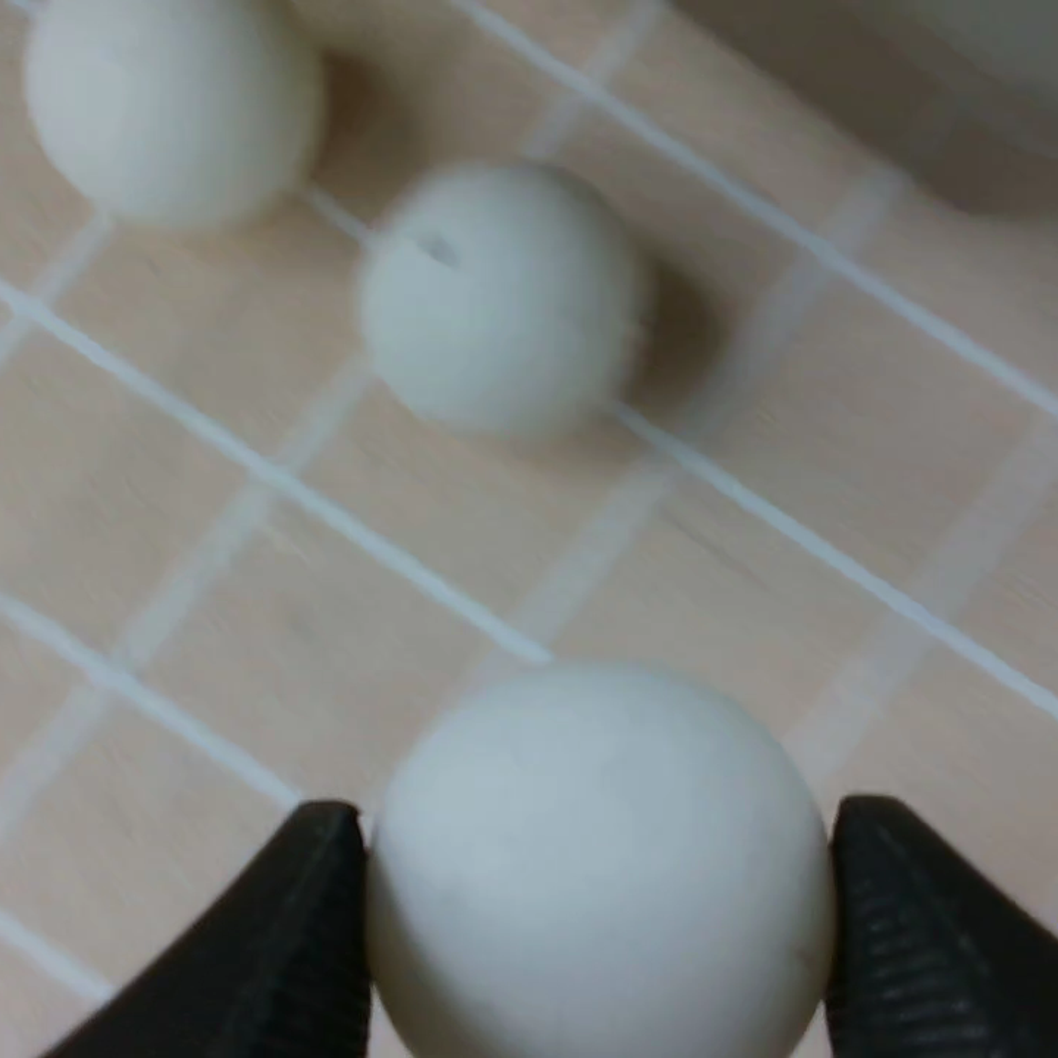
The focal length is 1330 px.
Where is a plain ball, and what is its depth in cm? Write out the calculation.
Pixel: (603, 879)
Edges: (369, 861), (829, 861)
Size in the image = 829 - 369 = 460 px
Real size ≈ 3.7 cm
Depth = focal length × real size / size in the image = 1330 × 3.7 / 460 = 10.7 cm
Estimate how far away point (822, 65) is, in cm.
20.4
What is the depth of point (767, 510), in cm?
20.3
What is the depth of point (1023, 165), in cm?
20.6
